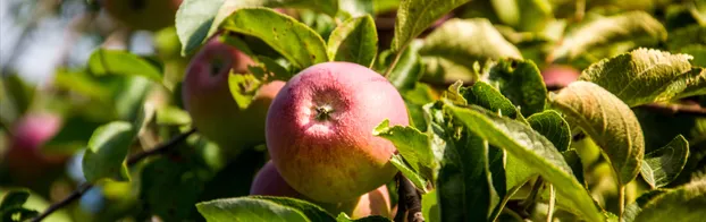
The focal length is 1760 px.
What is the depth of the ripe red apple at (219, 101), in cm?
99.7
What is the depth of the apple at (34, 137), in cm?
178.7
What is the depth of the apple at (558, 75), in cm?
111.6
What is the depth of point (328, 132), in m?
0.858
